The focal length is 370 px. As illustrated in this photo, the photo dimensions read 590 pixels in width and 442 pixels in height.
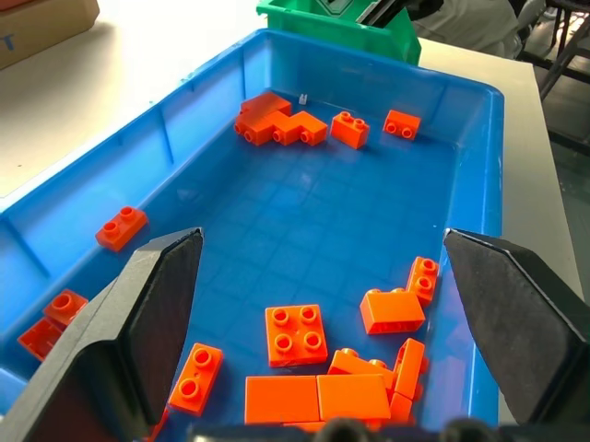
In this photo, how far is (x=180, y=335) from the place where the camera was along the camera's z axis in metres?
0.082

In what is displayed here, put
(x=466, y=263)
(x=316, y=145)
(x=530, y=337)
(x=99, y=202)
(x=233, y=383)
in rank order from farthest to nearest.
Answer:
(x=316, y=145) → (x=99, y=202) → (x=233, y=383) → (x=466, y=263) → (x=530, y=337)

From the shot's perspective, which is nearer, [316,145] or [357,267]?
[357,267]

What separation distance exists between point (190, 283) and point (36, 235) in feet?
0.453

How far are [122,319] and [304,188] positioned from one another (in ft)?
0.726

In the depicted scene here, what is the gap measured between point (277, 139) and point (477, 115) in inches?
6.73

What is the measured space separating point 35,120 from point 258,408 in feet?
1.024

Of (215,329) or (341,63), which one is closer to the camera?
(215,329)

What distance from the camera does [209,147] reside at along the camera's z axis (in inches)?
11.66

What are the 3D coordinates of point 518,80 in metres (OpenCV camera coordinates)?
(0.294, -0.181, 0.471)

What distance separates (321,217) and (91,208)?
0.143 metres

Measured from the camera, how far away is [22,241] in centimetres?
17.6

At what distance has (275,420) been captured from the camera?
142 millimetres

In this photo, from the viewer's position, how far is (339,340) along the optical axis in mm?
195

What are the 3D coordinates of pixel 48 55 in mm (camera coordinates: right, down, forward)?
(-265, -177, 395)

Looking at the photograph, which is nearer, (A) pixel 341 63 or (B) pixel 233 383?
(B) pixel 233 383

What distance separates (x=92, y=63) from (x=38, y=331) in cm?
32.9

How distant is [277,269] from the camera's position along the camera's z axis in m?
0.224

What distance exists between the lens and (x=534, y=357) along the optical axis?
0.065m

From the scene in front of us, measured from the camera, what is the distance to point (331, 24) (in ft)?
1.095

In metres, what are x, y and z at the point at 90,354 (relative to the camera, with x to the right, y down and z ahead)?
(-0.032, 0.022, 0.058)

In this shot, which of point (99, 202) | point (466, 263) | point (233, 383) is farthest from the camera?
point (99, 202)

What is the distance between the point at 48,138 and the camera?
0.294 metres
